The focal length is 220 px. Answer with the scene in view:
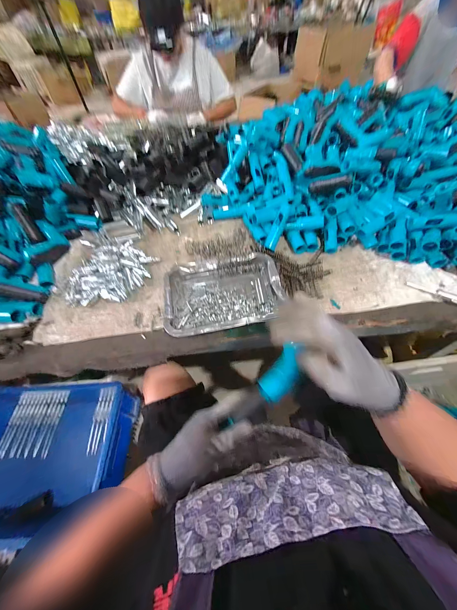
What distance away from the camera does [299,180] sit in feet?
2.034

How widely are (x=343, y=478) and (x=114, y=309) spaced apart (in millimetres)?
485

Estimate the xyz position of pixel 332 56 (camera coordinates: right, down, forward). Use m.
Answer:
(0.853, -2.030, 1.816)

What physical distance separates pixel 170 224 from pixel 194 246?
0.115 metres

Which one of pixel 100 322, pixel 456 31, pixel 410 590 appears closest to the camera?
pixel 410 590

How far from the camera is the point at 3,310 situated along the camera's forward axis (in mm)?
487

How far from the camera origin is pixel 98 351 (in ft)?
1.462

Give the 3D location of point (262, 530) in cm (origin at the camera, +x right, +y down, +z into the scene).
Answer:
(3.1, 20.7, 20.4)

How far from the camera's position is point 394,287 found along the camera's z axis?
0.491 m

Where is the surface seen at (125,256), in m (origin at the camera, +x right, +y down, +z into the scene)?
(-0.260, -0.121, 0.558)

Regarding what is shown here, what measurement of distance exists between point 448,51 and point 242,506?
2077 millimetres

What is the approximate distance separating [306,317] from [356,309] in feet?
0.859

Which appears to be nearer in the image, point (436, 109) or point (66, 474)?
point (66, 474)

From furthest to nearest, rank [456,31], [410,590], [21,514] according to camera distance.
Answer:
[456,31] > [21,514] > [410,590]

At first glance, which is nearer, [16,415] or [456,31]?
[16,415]

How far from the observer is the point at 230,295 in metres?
0.497

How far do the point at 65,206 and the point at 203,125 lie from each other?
0.758m

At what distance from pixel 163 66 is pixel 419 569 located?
1678 millimetres

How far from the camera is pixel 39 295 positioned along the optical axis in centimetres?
49.8

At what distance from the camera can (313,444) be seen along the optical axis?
1.418ft

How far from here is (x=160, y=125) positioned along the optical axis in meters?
0.999

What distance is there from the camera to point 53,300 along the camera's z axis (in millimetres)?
503
